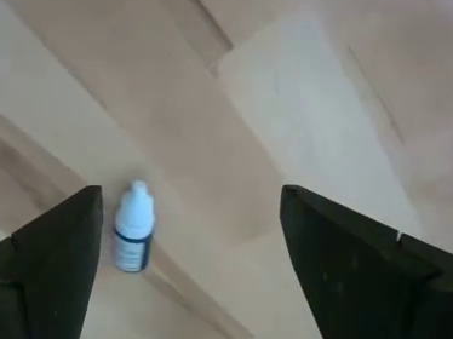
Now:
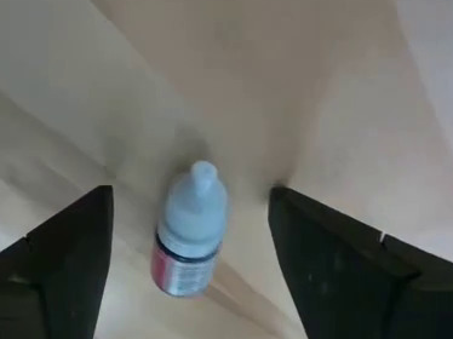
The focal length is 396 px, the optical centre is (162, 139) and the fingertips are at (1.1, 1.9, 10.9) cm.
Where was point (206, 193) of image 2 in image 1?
[142, 196]
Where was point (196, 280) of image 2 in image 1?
[137, 256]
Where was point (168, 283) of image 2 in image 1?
[119, 259]
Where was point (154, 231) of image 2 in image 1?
[112, 225]
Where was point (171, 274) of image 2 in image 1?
[121, 252]
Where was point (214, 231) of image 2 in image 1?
[148, 221]
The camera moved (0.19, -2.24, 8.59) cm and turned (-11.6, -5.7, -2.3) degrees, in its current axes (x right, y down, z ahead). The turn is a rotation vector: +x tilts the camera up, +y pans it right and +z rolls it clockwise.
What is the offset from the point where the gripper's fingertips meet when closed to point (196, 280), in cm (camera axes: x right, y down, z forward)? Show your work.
Same point in image 1: (137, 256)
Lens distortion: small
Without the rotation = (137, 256) rotated by (11.6, 5.7, 2.3) degrees = (174, 172)
Shift in y = 172 − 280 = -108 px
Pixels from centre = 172 − 139 = 33 px
Depth = (focal length × move down − pixels from centre × move ahead) ÷ shift = (396 × (-2.24) − 33 × 8.59) ÷ (-108) = (-887.04 − 283.47) ÷ (-108) = -1170.51 ÷ (-108) = 10.8 cm
Right of the camera = (x − centre x) × depth ÷ focal length = (196 − 162) × 10.8 ÷ 396 = 0.9 cm
Down from the camera = (y − centre y) × depth ÷ focal length = (280 − 139) × 10.8 ÷ 396 = 3.8 cm
Offset = (right, down, depth) − fingertips = (0.9, 3.8, 10.8) − (1.1, 1.9, 10.9) = (-0.2, 1.9, -0.1) cm
Would the fingertips close on that exact spot? no
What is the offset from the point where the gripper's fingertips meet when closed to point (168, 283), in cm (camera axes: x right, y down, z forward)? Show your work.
Same point in image 1: (119, 259)
Lens distortion: small
Without the rotation = (119, 259) rotated by (11.6, 5.7, 2.3) degrees = (157, 174)
Shift in y = 174 − 283 = -109 px
Pixels from centre = 174 − 139 = 35 px
Depth = (focal length × move down − pixels from centre × move ahead) ÷ shift = (396 × (-2.24) − 35 × 8.59) ÷ (-109) = (-887.04 − 300.65) ÷ (-109) = -1187.69 ÷ (-109) = 10.9 cm
Right of the camera = (x − centre x) × depth ÷ focal length = (168 − 162) × 10.9 ÷ 396 = 0.2 cm
Down from the camera = (y − centre y) × depth ÷ focal length = (283 − 139) × 10.9 ÷ 396 = 4.0 cm
Offset = (right, down, depth) − fingertips = (0.2, 4.0, 10.9) − (1.1, 1.9, 10.9) = (-0.9, 2.1, 0.0) cm
Would the fingertips close on that exact spot? no
